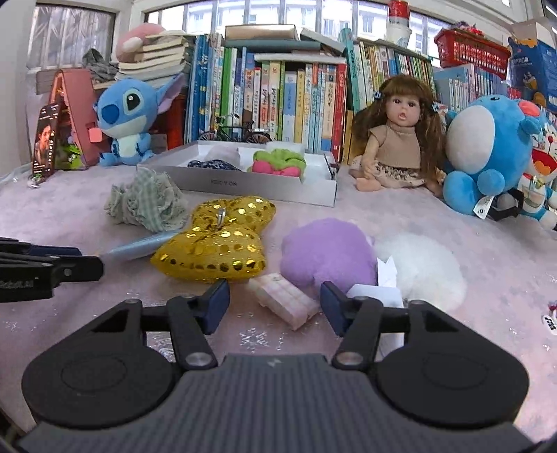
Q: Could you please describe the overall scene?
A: A black gripper extends over a pale tabletop holding a variety of colourful objects, with a shallow tray further back. Behind them stand rows of books, plush toys and a long-haired doll, and windows are visible in the background.
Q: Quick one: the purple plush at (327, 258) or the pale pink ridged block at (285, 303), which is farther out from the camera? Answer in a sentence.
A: Between the pale pink ridged block at (285, 303) and the purple plush at (327, 258), the greater distance from the camera belongs to the purple plush.
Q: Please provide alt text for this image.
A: A black robotic gripper reaches towards assorted small items on a table, with books, soft toys and a doll behind them.
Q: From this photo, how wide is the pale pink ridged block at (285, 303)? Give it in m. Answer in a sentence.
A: The real-world width of the pale pink ridged block at (285, 303) is close to 0.02 metres.
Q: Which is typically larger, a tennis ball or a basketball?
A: A basketball is typically larger than a tennis ball.
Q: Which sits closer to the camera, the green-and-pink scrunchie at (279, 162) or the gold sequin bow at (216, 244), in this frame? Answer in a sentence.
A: Of the green-and-pink scrunchie at (279, 162) and the gold sequin bow at (216, 244), the one in front from the camera's view is the gold sequin bow.
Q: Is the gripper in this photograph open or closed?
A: It is open.
